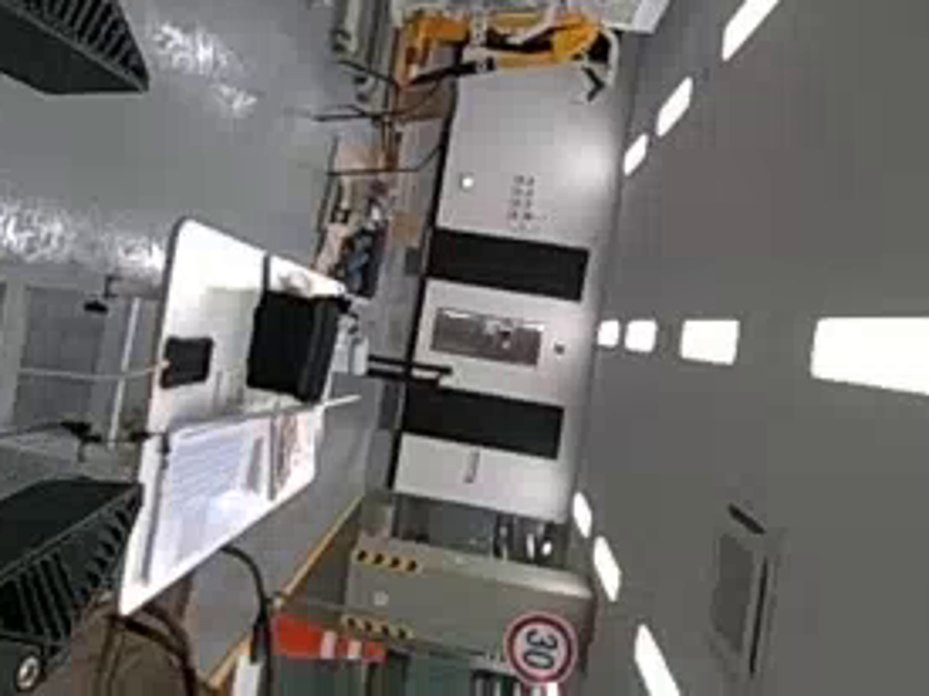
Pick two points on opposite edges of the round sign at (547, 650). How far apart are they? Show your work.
True size ≈ 41.7 cm
Edges: (508, 650), (575, 650)
Apparent size = 575 - 508 = 67 px
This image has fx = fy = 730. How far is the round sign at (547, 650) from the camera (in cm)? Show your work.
Depth = focal length · true size / apparent size = 730 · 41.7 / 67 = 454.3 cm
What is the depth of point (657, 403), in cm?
632.7
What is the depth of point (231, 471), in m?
1.420
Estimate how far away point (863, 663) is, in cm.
266.0
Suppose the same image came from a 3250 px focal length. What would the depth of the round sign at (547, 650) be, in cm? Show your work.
Depth = focal length · true size / apparent size = 3250 · 41.7 / 67 = 2022.8 cm
